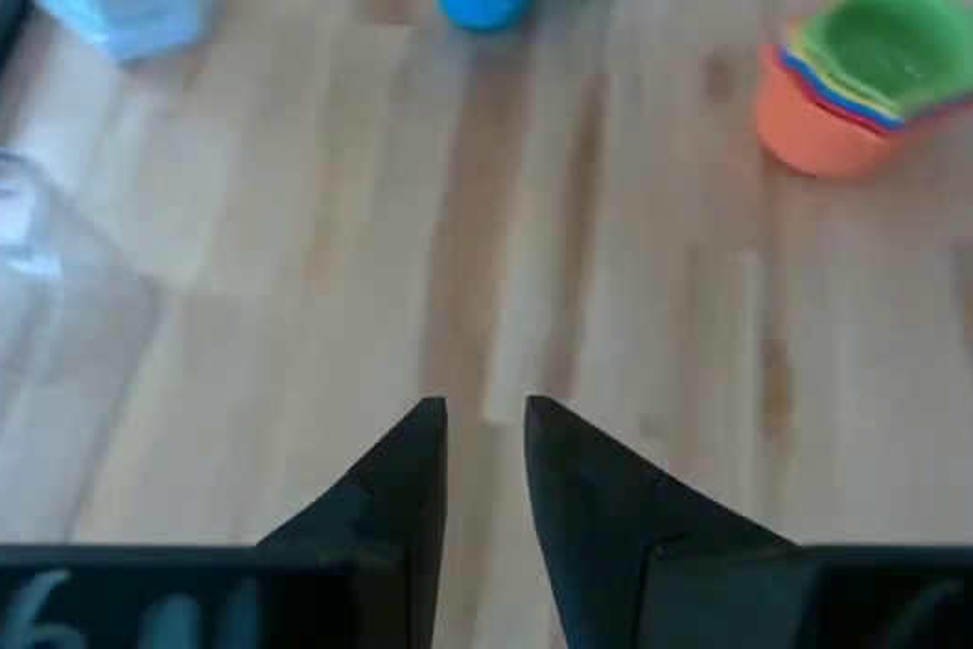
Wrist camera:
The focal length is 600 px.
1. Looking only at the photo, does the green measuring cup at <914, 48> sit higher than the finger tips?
Yes.
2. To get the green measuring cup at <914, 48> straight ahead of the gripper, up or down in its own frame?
Up.
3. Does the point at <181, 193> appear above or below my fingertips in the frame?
Above.
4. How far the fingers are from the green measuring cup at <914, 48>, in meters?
0.321 meters.
